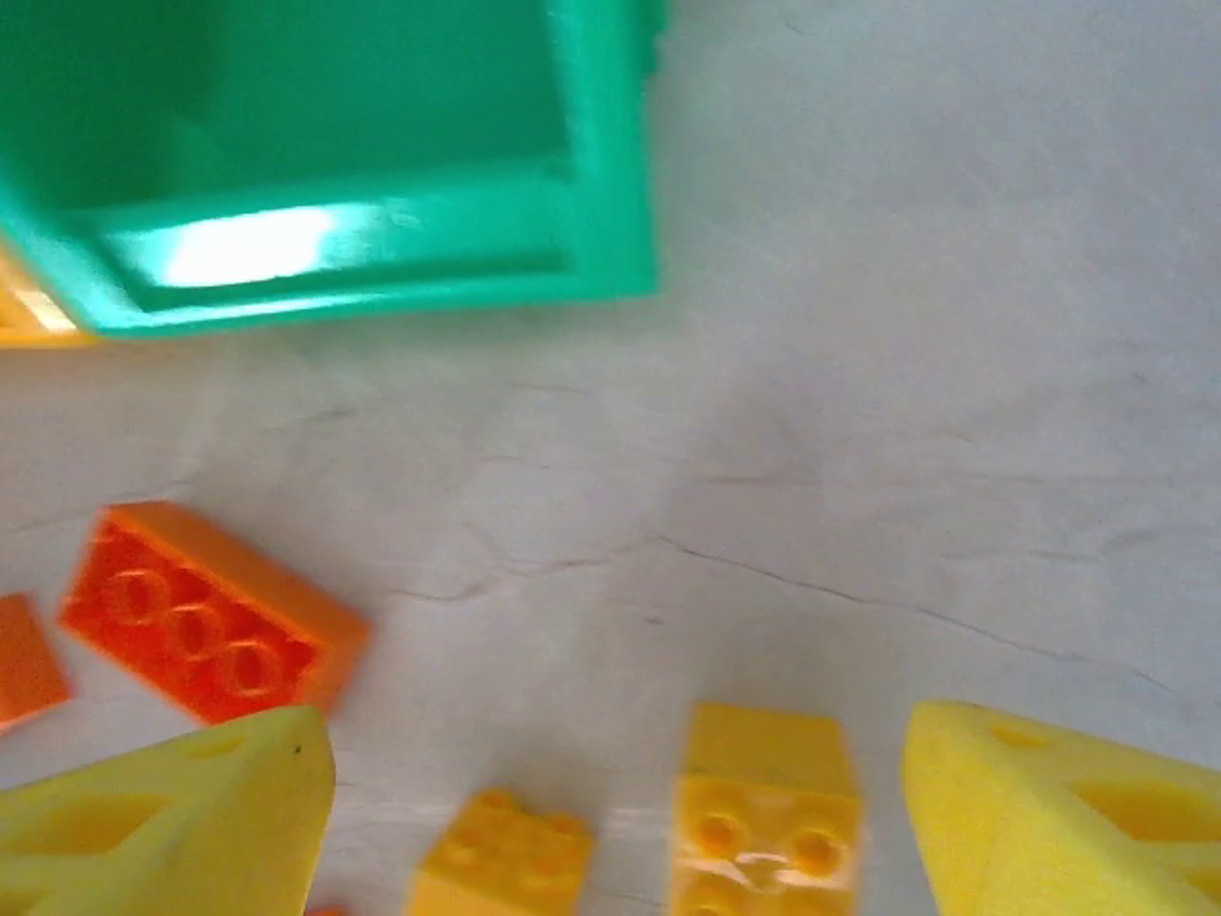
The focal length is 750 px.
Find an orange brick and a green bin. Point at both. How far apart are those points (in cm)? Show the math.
Orange brick: pixel (205, 619), depth ~ 16.9 cm
Green bin: pixel (222, 163), depth ~ 17.9 cm
Difference in the image plane ~ 10.8 cm
Depth difference = 17.9 - 16.9 = 1.0 cm
Straight-line distance = sqrt(difference in the image plane**2 + depth difference**2) = sqrt(10.8**2 + 1.0**2) = 10.8 cm
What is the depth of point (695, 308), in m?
0.17
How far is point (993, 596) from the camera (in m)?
0.15
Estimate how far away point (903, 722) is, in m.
0.16
